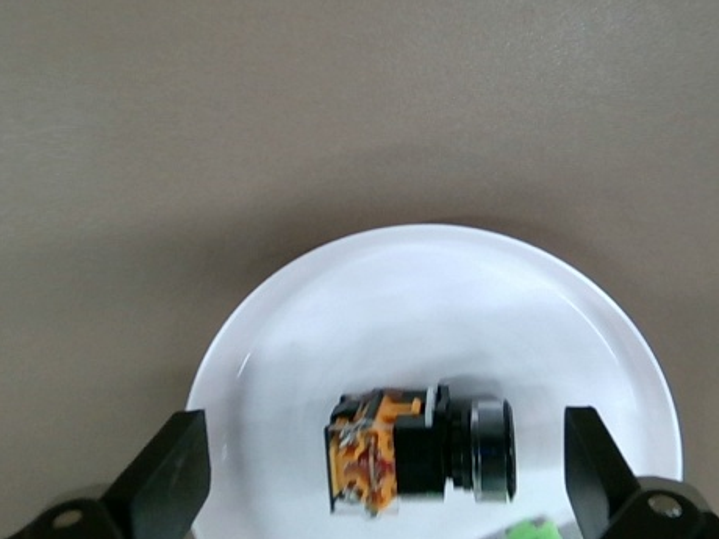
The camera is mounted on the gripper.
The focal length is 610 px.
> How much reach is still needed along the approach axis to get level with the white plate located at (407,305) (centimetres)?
6.8 cm
